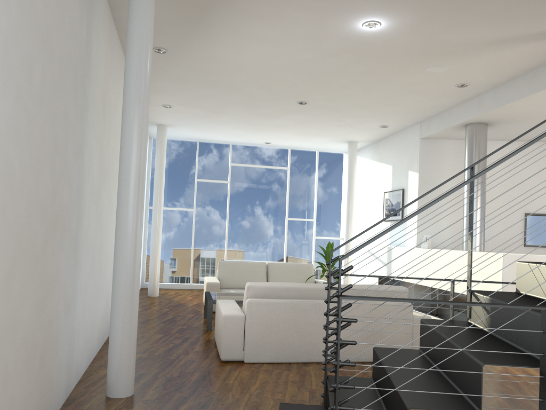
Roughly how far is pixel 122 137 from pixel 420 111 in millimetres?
3827

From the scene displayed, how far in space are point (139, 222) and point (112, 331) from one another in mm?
610

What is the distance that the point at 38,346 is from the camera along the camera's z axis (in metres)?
1.92

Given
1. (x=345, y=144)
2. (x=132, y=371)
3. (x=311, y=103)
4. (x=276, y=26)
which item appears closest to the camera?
(x=132, y=371)

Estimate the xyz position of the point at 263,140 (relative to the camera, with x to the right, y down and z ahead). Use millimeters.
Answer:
(-147, -1207, 7444)

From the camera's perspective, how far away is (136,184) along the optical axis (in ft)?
8.54

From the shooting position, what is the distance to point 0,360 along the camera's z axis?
4.94ft

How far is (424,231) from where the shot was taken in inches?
230

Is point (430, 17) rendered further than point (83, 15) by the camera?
Yes

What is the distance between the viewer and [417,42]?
11.6 feet

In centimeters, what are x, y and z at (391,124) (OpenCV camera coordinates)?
(152, -119, 604)

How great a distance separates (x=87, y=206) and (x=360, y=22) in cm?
218

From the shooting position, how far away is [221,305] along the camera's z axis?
3.73 metres

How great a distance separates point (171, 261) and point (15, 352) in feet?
19.9

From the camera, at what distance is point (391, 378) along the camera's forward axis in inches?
78.5

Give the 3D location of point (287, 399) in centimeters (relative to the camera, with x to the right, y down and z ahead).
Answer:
(8, 102, 265)

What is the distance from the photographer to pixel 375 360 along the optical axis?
245 centimetres

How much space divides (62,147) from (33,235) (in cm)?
53

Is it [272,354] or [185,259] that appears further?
[185,259]

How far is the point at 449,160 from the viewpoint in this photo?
5.85 m

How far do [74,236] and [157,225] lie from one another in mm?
4144

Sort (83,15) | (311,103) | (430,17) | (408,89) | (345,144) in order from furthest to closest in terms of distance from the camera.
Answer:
(345,144) → (311,103) → (408,89) → (430,17) → (83,15)

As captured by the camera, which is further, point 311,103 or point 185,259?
point 185,259
